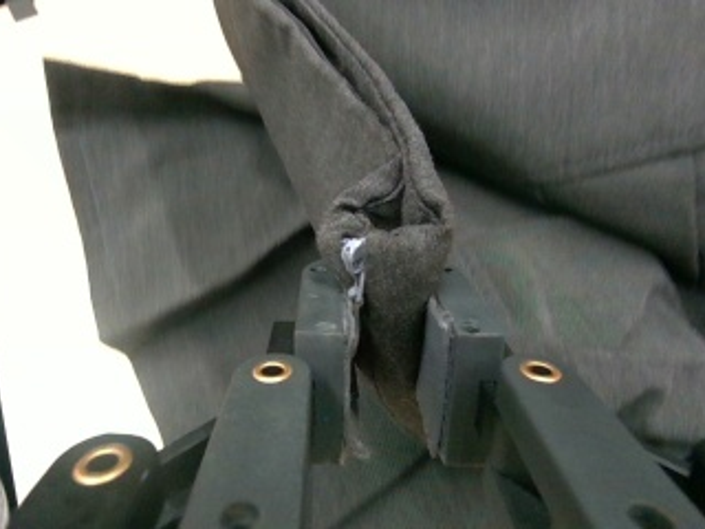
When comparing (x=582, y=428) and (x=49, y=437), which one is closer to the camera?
(x=582, y=428)

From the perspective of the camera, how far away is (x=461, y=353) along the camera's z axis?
8.0 centimetres

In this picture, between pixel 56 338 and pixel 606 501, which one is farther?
pixel 56 338

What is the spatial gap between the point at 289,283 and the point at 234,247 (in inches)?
1.17

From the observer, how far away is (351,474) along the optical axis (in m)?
0.174

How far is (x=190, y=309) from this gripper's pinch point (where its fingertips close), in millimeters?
119

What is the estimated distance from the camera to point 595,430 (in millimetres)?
62

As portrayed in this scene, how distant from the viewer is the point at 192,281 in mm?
207

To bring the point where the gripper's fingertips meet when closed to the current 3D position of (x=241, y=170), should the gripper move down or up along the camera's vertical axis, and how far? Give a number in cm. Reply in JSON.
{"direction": "up", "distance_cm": 5.5}

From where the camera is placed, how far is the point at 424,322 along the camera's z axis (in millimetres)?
94

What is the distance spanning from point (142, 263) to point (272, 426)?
17.2 centimetres

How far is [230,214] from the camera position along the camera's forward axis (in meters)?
0.224

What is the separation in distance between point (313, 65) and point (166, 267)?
0.467 feet

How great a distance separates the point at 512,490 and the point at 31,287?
235 millimetres

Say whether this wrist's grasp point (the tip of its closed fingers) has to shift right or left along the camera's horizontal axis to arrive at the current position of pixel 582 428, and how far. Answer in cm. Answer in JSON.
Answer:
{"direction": "right", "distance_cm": 2.5}

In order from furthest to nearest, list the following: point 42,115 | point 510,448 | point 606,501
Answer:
point 42,115 → point 510,448 → point 606,501

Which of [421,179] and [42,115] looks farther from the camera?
[42,115]

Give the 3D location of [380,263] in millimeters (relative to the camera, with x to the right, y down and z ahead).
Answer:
(5, 0, 91)

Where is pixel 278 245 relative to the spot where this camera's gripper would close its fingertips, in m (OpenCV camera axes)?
(-0.038, -0.017, 0.104)

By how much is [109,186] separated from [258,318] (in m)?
0.100

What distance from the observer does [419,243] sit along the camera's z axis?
0.089m

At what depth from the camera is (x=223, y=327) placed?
205 mm

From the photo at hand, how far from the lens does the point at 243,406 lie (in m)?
0.065

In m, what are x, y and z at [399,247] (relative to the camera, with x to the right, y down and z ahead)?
(0.009, -0.003, 0.089)

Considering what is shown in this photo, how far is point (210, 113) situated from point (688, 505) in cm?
24.6

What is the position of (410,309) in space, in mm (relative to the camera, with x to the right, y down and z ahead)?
(11, 9, 93)

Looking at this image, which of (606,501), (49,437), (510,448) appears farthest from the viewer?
(49,437)
